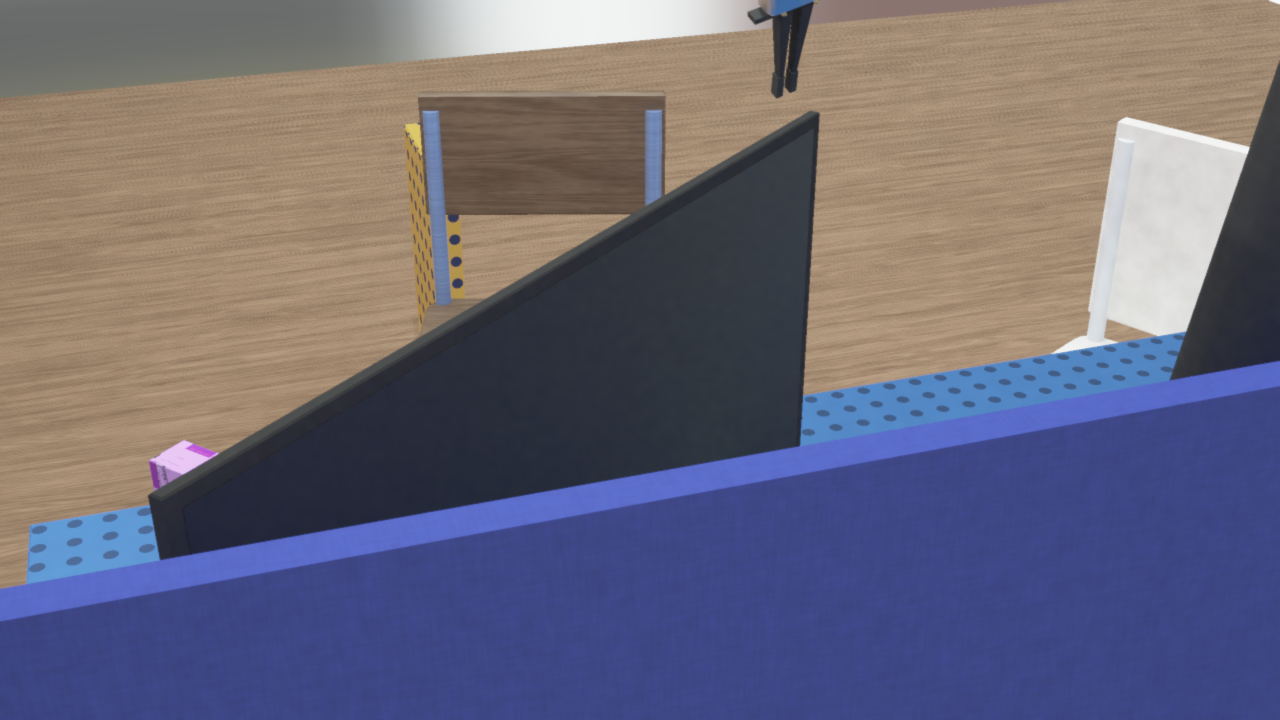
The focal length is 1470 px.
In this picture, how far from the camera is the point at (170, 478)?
117.9 centimeters
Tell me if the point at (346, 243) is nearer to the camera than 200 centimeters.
no
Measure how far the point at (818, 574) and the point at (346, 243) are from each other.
358.5 centimeters
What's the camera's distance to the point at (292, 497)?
64.3 centimeters
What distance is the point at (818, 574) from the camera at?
62.0 centimeters
